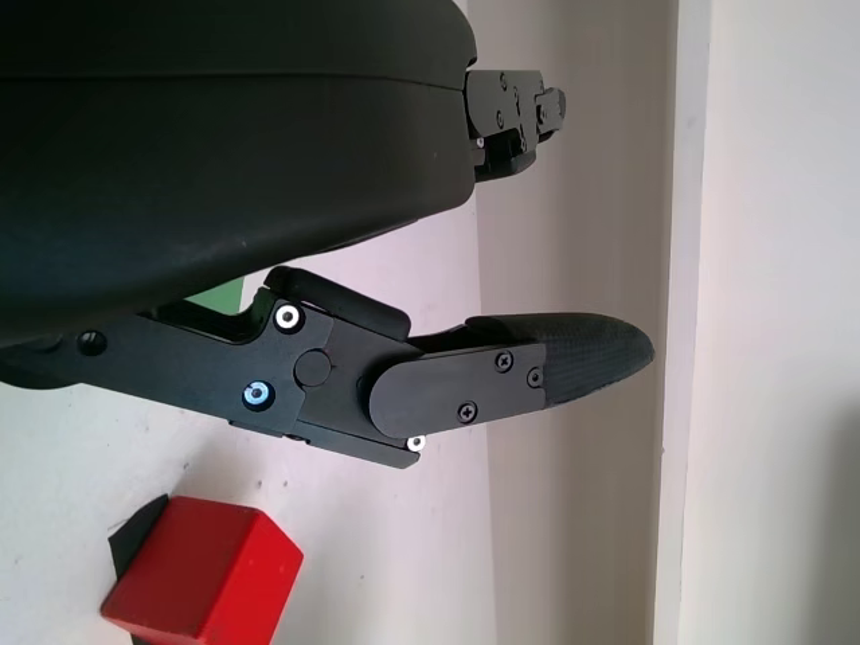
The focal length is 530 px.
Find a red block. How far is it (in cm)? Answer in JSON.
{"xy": [210, 578], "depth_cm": 19.2}
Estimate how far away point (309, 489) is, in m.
0.309
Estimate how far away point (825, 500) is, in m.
0.631
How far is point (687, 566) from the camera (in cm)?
70.7
